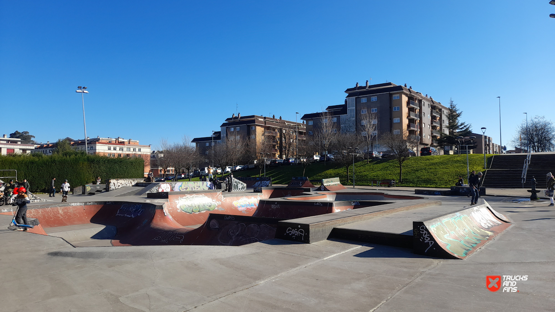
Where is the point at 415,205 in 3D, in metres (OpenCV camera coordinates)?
(5.03, 1.80, 11.51)

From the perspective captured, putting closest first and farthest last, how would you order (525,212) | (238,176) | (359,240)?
(359,240)
(525,212)
(238,176)

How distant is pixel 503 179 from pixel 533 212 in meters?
20.7

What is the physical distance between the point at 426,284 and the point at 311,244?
260 cm

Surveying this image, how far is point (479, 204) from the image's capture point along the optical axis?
10234 mm

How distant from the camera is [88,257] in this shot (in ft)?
19.2

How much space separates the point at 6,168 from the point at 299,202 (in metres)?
26.6

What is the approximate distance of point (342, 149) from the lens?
43.3 meters

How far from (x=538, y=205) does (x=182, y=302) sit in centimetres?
1711

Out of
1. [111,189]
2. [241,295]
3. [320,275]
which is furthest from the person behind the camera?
[111,189]

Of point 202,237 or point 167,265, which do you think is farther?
point 202,237

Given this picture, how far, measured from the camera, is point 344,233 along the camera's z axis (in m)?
6.96

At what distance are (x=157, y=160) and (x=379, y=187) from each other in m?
51.9

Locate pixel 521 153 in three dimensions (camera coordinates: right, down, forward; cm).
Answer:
(2942, -27, 3806)

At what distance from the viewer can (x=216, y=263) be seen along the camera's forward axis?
16.5ft

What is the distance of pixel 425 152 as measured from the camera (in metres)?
47.4

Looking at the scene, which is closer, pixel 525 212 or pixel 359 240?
pixel 359 240

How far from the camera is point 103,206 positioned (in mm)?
15602

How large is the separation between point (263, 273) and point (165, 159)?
5640cm

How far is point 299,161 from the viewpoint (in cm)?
5338

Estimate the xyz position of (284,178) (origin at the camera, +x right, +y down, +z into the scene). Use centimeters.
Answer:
(99, 320, 4544)

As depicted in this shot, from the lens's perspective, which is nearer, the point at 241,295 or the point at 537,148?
the point at 241,295

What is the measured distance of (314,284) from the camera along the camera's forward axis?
4.08 m
